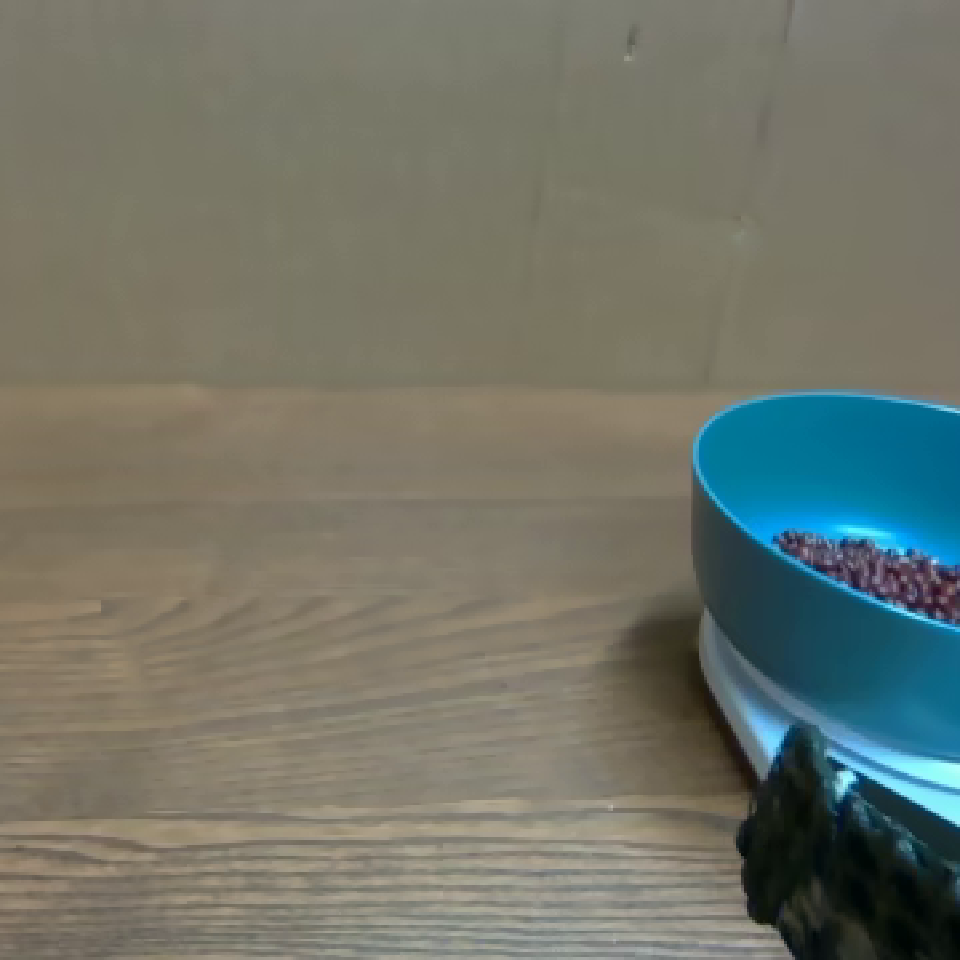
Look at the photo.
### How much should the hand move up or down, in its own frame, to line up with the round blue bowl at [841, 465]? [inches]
down 3.6

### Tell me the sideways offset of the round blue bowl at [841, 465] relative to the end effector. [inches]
right 8.4

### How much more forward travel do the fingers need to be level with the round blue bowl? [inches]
11.0

